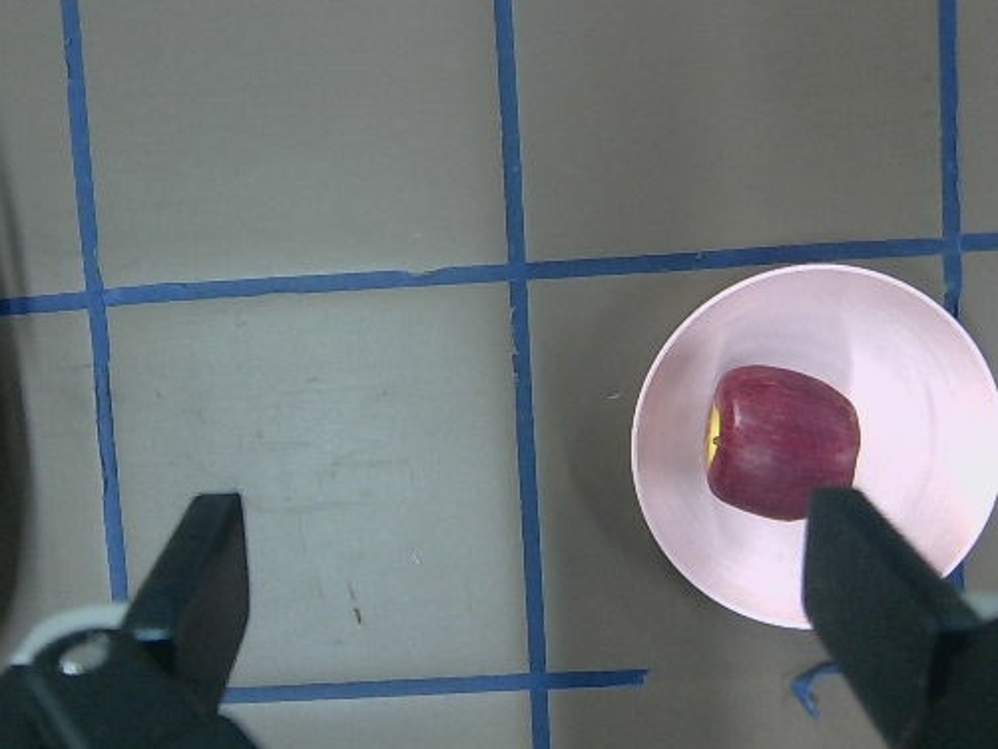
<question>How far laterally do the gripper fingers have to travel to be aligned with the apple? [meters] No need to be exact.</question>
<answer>right: 0.14 m</answer>
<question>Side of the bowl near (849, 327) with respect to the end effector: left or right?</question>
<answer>right</answer>
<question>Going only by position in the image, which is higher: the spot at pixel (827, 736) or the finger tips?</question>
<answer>the finger tips</answer>
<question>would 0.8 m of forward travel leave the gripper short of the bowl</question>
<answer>no</answer>
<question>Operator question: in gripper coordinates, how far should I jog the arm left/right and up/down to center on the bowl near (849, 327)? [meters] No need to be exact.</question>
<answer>right: 0.20 m, down: 0.06 m</answer>
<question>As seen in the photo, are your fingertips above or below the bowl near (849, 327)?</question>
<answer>below</answer>
